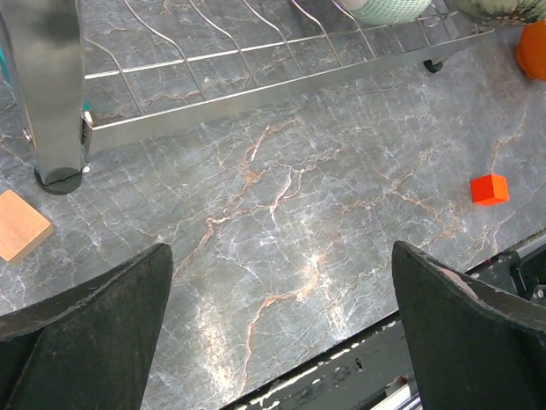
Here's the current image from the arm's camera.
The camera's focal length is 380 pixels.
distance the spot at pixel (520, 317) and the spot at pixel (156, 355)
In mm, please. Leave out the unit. 197
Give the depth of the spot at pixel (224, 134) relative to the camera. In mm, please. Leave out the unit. 274
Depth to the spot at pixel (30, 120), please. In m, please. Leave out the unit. 0.138
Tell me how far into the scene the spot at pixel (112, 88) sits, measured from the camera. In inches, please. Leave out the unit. 9.6
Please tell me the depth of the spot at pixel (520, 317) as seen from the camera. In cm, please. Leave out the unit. 7.6
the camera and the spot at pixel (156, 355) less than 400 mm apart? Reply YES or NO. YES.
